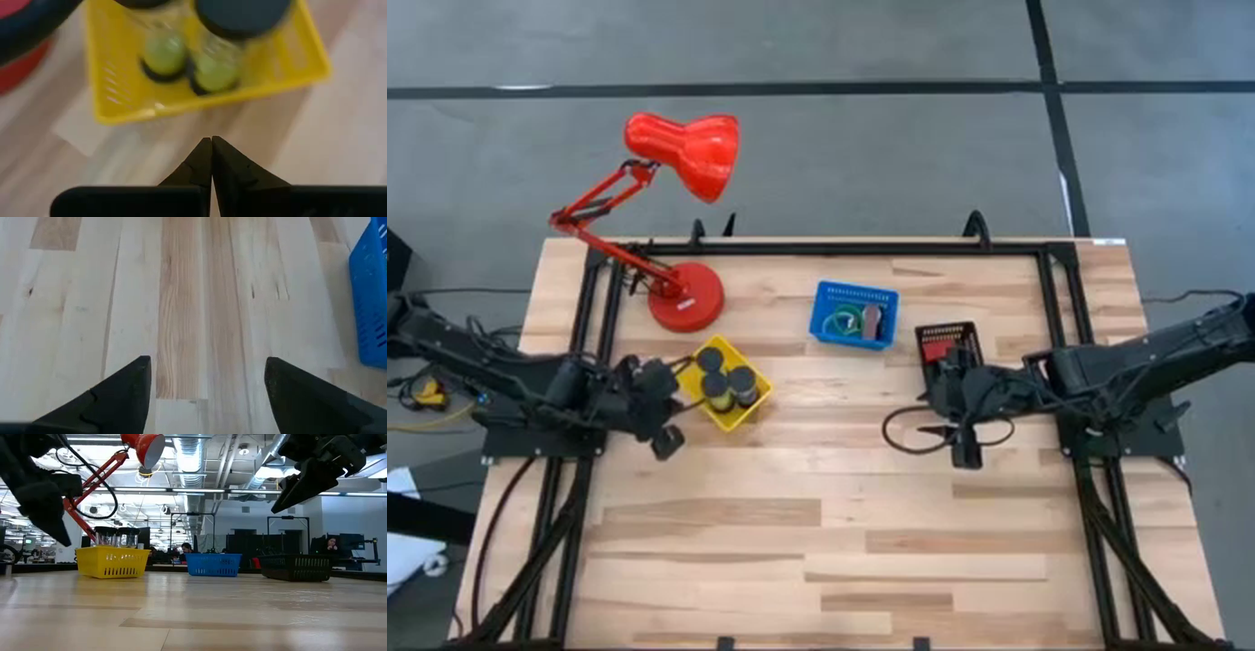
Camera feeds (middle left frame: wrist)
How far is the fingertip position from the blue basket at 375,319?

0.196 m

